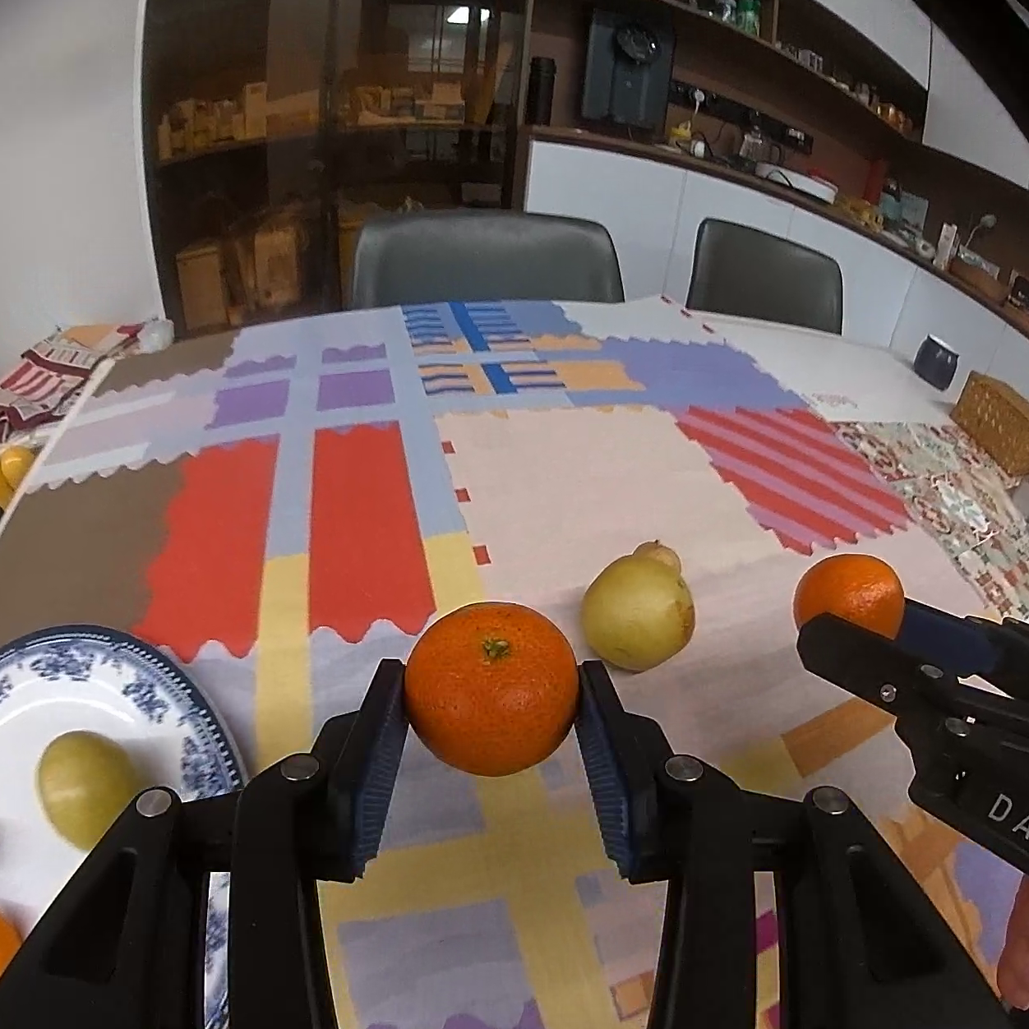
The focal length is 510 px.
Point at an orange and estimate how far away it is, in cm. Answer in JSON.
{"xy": [489, 675], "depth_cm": 9.8}
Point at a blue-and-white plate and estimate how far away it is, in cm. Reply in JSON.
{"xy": [188, 741], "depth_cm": 16.5}
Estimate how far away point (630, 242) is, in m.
1.00
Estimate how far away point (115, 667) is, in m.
0.18
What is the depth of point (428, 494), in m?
0.30
